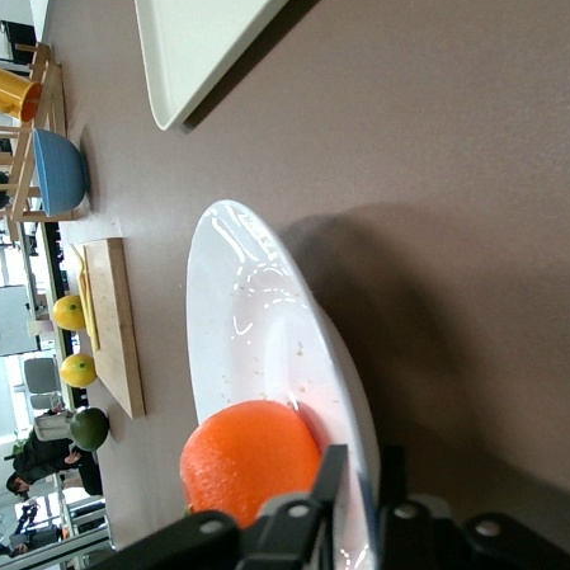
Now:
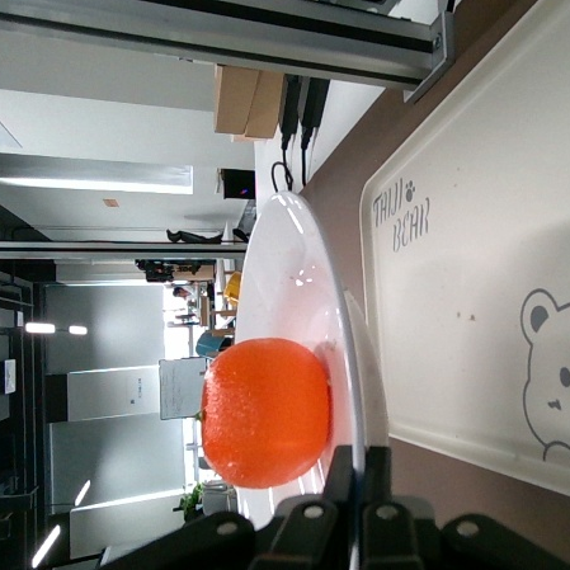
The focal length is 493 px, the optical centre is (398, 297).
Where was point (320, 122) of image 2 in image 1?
out of view
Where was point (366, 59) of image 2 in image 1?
out of view
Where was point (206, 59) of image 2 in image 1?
out of view
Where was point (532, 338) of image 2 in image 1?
out of view
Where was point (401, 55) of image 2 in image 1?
out of view
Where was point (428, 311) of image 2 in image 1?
out of view
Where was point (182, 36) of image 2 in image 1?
out of view
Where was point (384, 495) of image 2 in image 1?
on the gripper
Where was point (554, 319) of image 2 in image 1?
out of view
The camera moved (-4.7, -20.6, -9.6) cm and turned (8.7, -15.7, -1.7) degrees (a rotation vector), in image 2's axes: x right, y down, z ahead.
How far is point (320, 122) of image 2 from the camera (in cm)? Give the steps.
Match in image 1: out of view, so can't triangulate
Depth ~ 77.2 cm
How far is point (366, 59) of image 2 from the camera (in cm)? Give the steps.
Match in image 1: out of view, so can't triangulate
Depth ~ 37.6 cm
